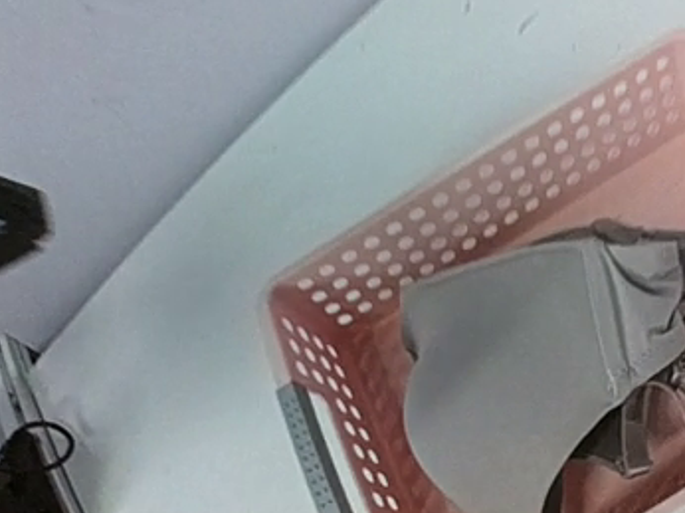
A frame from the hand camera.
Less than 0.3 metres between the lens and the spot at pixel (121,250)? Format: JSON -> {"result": false}
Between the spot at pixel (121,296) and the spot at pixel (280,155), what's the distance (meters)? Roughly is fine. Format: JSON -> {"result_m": 0.18}
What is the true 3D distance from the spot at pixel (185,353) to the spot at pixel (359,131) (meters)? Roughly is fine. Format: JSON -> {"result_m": 0.22}
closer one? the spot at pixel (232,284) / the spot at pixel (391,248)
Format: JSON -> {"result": "spot at pixel (391,248)"}
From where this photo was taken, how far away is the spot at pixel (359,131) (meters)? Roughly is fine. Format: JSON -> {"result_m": 0.52}
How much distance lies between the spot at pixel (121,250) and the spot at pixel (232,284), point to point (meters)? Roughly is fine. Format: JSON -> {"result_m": 0.15}
